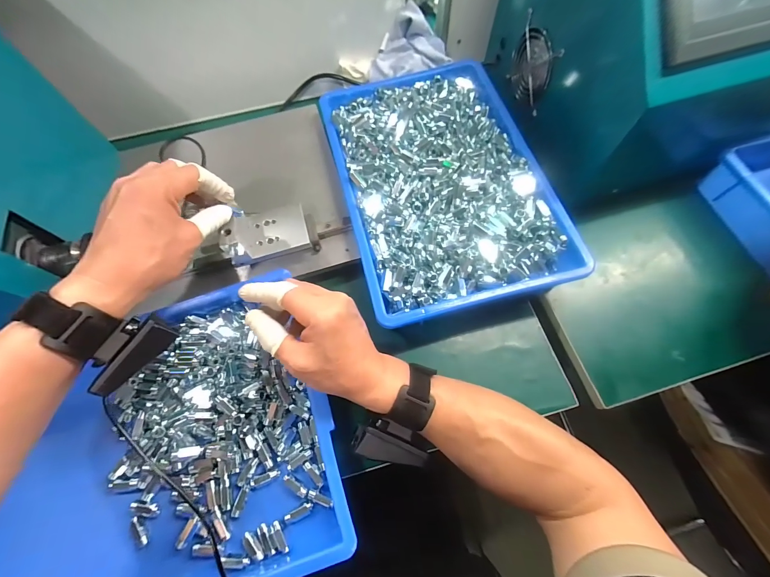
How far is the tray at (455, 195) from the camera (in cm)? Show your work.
Edges: (424, 72), (486, 304)
True size ≈ 31.2 cm
Apparent size = √((486 - 424)² + (304 - 72)²) = 240 px
Focal length ≈ 320 px
Depth = focal length · true size / apparent size = 320 · 31.2 / 240 = 41.6 cm
